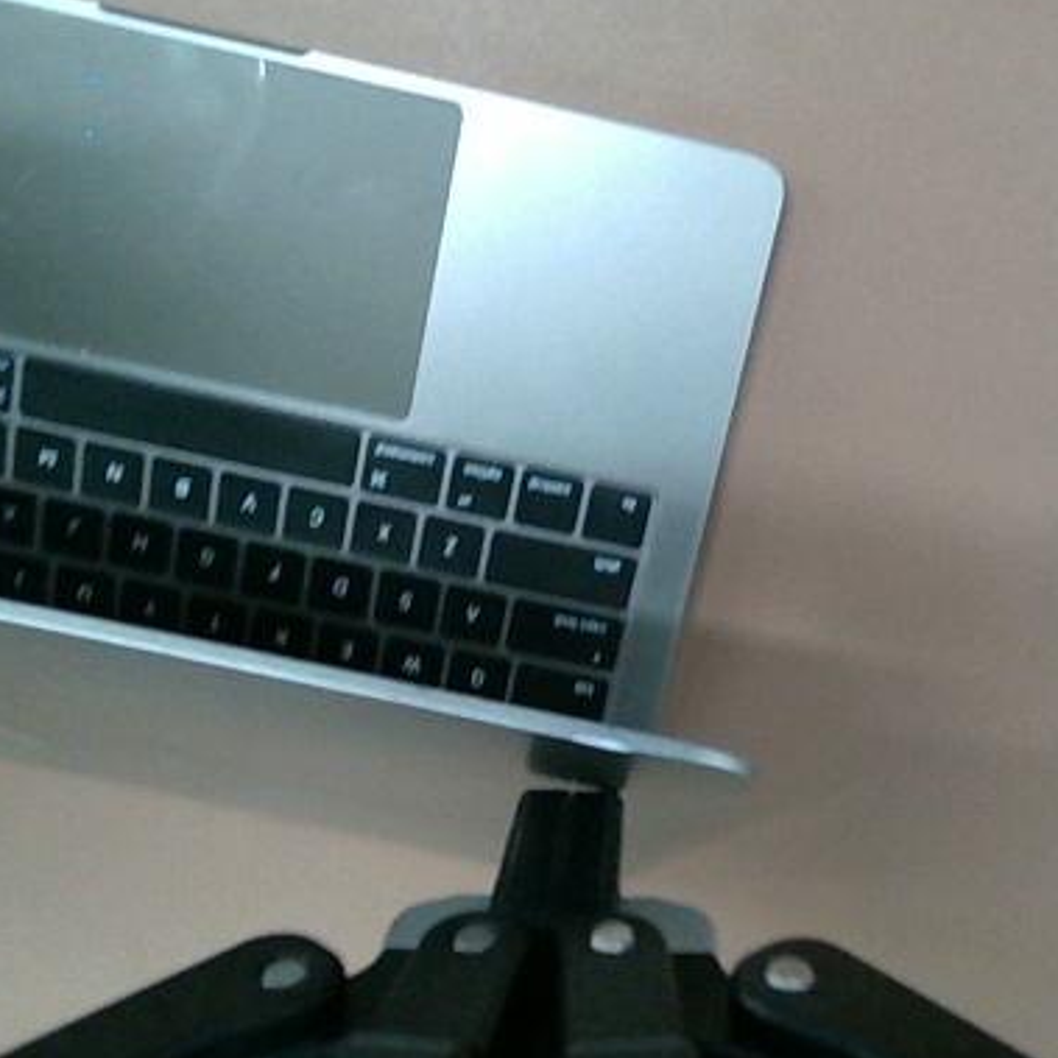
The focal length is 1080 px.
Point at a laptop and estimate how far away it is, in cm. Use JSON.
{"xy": [283, 364], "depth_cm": 28.7}
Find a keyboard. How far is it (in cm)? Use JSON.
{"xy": [46, 481], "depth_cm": 29.5}
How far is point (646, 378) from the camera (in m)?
0.288
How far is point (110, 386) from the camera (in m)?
0.289
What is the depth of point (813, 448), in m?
0.299
